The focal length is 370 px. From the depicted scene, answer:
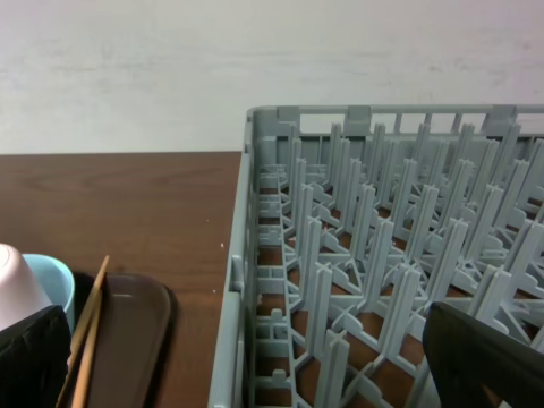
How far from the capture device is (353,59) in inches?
21.59

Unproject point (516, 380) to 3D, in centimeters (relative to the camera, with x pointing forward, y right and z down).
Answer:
(6.9, 4.3, 3.1)

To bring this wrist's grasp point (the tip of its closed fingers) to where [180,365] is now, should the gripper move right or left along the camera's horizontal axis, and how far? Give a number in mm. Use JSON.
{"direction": "left", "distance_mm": 59}

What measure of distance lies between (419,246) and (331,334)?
0.144 m

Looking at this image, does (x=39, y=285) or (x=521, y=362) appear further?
(x=39, y=285)

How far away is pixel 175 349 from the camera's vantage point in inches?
11.06

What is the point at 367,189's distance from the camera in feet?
1.045

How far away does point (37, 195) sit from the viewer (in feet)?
1.574

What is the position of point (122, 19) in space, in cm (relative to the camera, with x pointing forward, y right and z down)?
(50.4, -21.3, -26.4)

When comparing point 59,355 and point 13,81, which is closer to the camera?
point 59,355

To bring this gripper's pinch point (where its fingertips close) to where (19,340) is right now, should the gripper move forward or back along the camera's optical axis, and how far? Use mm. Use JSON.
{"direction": "back", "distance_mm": 24}

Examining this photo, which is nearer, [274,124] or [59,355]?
[59,355]

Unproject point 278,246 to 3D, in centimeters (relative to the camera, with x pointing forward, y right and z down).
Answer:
(37.9, 0.5, 4.3)

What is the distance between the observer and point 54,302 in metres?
0.289

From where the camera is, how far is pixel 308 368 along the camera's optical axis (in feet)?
0.847

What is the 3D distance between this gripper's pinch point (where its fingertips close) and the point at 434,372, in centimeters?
5.0

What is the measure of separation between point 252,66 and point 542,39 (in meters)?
0.408

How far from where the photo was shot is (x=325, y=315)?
0.251m

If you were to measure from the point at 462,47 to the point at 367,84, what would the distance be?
0.449 feet

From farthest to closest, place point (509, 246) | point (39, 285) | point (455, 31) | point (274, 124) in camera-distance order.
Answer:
point (455, 31) > point (274, 124) > point (509, 246) > point (39, 285)

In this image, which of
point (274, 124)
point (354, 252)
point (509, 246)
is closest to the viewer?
point (354, 252)

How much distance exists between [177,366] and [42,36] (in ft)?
1.692

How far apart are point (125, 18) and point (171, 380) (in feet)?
1.582

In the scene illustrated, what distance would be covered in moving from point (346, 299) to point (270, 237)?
110 mm

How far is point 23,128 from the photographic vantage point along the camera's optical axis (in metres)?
0.577

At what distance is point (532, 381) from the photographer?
66 millimetres

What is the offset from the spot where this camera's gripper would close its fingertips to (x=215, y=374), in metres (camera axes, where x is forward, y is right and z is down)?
(0.056, -0.014, 0.036)
